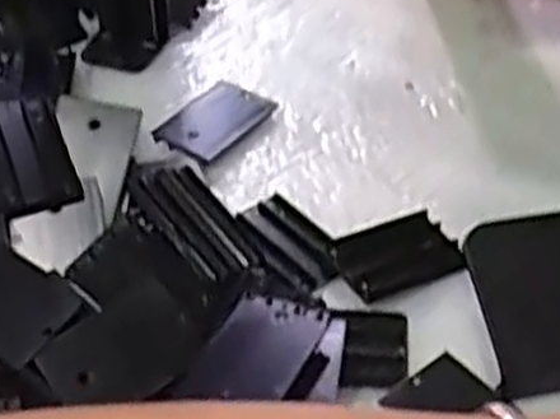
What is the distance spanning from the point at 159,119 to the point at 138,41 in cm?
6.0

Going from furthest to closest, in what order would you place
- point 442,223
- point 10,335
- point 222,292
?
1. point 442,223
2. point 222,292
3. point 10,335

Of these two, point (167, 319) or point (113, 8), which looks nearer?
point (167, 319)

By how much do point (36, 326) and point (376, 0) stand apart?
310mm

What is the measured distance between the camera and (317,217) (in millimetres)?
444

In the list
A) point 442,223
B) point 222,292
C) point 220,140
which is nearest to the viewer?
point 222,292

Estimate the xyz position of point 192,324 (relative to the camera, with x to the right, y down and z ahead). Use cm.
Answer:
(-3.3, 4.3, 37.6)

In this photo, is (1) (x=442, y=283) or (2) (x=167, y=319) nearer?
(2) (x=167, y=319)

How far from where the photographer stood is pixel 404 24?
0.565m

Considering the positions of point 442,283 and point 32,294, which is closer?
point 32,294

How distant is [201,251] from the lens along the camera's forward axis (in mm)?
397

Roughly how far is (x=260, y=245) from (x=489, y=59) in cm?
18.8

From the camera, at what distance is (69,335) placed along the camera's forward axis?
0.353 meters

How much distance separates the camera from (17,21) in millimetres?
532

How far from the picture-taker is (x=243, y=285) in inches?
15.84

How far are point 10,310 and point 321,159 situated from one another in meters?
0.174

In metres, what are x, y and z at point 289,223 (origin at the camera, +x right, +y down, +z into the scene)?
(0.004, 0.006, 0.446)

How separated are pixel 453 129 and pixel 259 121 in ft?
0.307

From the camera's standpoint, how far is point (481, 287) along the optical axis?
0.399m

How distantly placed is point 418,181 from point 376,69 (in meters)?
0.090

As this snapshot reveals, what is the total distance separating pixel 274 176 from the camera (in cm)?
46.8

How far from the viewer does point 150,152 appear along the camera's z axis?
0.474 meters

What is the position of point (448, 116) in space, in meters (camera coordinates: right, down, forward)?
(0.082, -0.045, 0.502)
